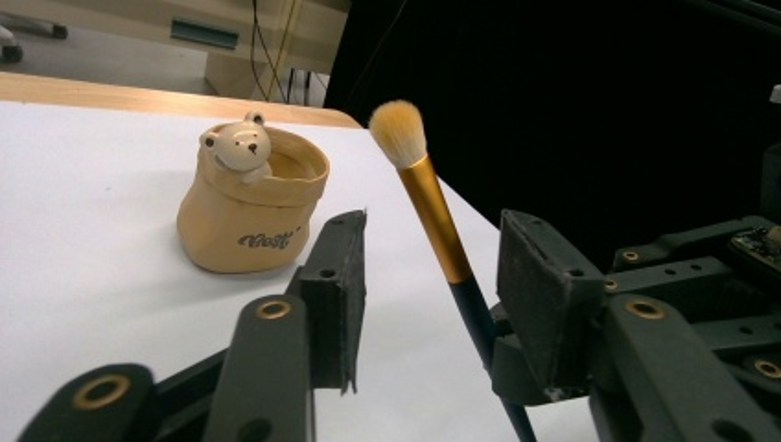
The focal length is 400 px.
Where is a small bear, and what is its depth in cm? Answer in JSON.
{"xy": [236, 142], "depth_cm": 20.2}
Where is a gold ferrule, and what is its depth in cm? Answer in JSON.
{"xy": [419, 175], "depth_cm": 7.9}
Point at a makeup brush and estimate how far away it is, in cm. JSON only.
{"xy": [396, 131], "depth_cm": 8.5}
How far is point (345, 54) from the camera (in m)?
1.413
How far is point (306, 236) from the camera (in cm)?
27.8
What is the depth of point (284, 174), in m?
0.288
